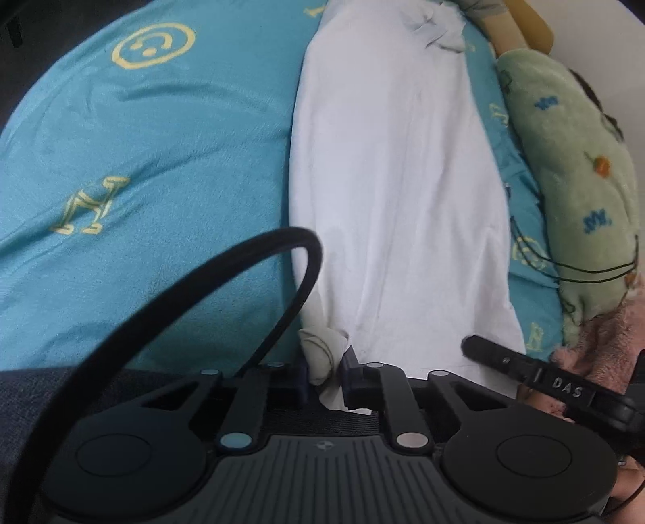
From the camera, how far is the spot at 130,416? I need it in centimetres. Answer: Roughly 6.0 cm
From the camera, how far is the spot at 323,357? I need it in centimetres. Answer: Roughly 13.7 cm
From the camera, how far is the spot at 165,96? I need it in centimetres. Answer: Roughly 16.4 cm
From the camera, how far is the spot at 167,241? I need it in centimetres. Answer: Roughly 16.1 cm
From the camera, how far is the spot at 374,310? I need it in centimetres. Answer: Roughly 19.4 cm
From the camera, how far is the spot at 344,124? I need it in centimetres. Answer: Roughly 21.6 cm
